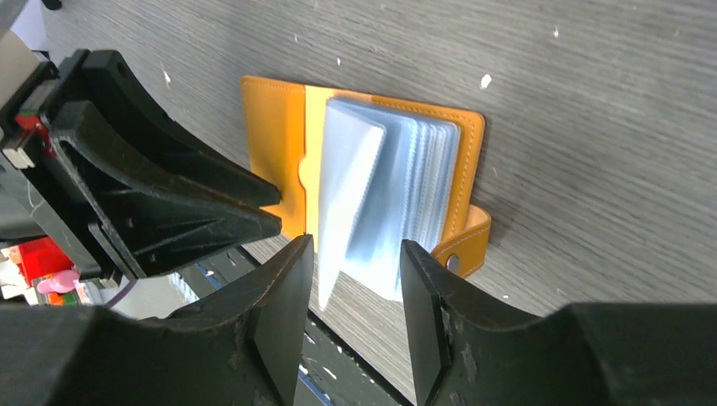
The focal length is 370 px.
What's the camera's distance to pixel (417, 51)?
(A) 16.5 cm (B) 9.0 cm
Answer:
(A)
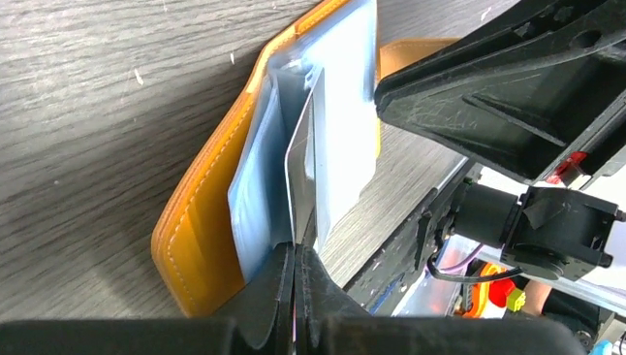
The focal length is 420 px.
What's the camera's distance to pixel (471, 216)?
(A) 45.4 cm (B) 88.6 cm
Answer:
(A)
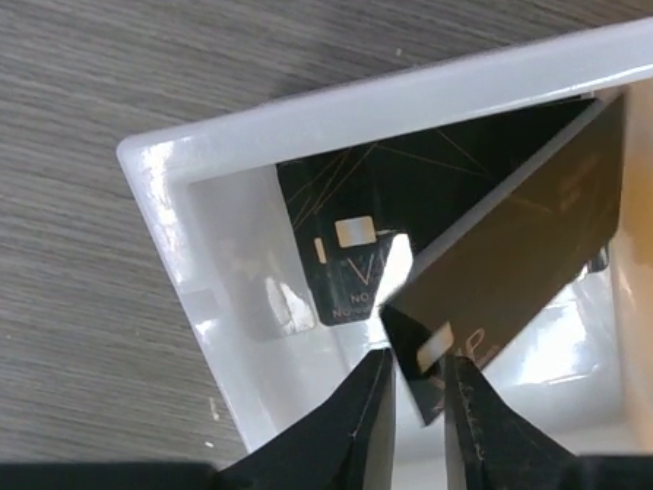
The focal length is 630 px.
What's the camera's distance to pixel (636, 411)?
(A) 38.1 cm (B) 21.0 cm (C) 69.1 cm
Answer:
(B)
